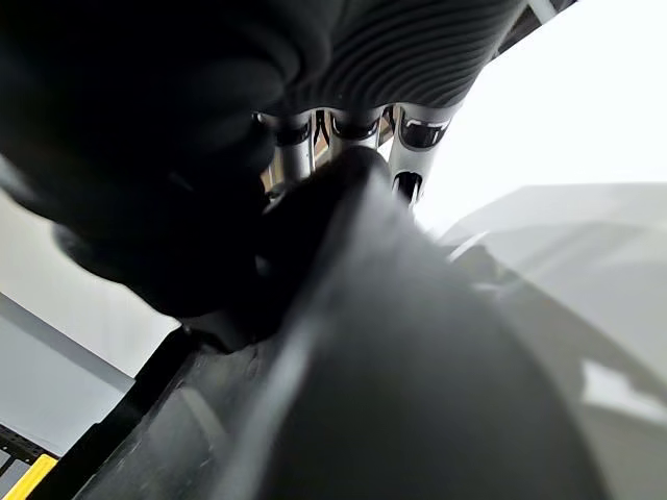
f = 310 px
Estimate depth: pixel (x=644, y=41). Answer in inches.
4.1 in.

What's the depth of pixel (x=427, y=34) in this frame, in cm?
4.4 cm.

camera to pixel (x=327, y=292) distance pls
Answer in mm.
60 mm.

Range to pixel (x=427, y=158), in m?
0.105 m.

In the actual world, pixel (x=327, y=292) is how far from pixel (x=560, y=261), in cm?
4.8 cm.

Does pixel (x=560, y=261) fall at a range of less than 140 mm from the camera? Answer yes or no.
Yes.

